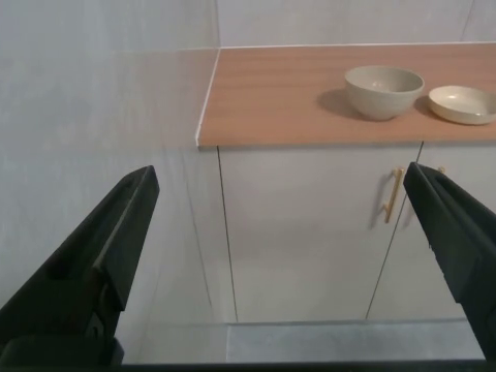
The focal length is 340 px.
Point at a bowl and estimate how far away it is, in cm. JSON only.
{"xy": [370, 91], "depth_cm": 57.9}
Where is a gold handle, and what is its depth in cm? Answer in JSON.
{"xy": [396, 172], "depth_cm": 63.8}
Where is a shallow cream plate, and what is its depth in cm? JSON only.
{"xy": [469, 113], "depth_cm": 59.6}
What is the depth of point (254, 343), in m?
1.069
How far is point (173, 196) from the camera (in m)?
0.397
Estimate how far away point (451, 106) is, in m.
0.665
